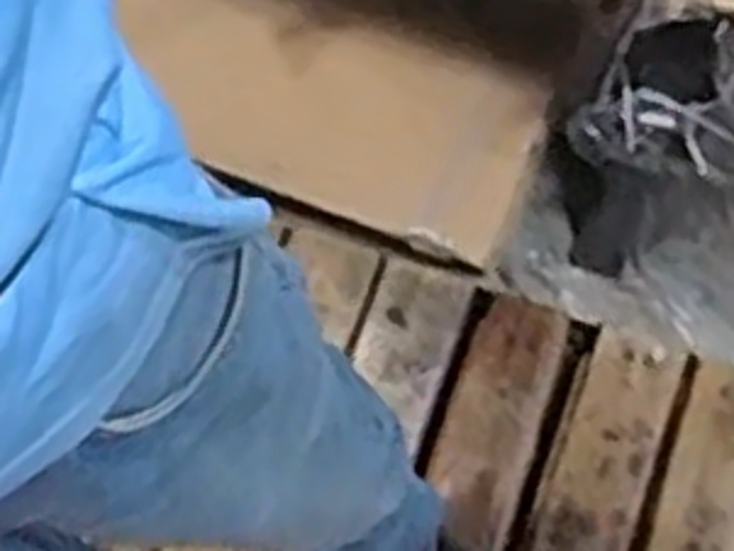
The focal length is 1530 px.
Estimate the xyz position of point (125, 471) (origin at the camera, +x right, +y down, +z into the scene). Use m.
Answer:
(-0.095, 0.078, 0.603)

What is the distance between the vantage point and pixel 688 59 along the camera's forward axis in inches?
60.47

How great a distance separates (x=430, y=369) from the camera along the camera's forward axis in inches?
56.05

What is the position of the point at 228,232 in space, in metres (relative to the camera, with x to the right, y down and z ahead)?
(-0.050, -0.015, 0.548)

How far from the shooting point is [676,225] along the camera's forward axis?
200.3 cm

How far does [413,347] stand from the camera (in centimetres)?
143.1

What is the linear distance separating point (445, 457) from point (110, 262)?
919 mm

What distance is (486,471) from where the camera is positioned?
1.383 metres

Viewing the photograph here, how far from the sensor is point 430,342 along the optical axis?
1.436m

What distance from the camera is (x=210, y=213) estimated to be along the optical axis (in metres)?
0.531

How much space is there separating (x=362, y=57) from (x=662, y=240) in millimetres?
463

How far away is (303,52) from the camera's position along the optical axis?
1913mm

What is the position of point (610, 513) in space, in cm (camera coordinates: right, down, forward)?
(21.7, 21.2, 135.8)

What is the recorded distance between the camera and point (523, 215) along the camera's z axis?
202.1cm
